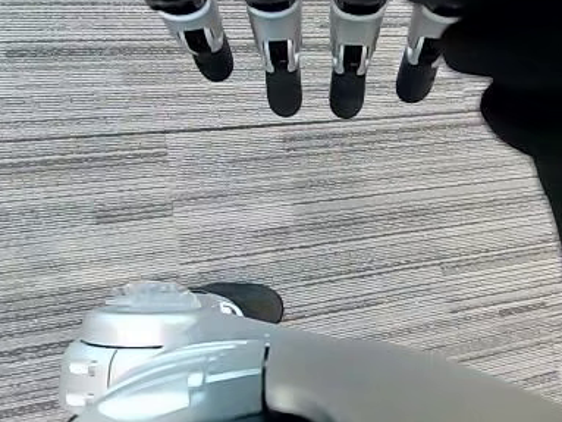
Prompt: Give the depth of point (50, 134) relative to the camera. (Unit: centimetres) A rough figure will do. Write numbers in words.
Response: fifty-five centimetres

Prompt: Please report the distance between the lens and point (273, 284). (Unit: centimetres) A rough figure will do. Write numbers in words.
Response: fifty-seven centimetres

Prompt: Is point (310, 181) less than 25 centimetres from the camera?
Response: no

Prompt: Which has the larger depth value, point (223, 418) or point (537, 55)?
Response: point (223, 418)

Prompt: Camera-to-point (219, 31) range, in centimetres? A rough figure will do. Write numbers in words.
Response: fifteen centimetres

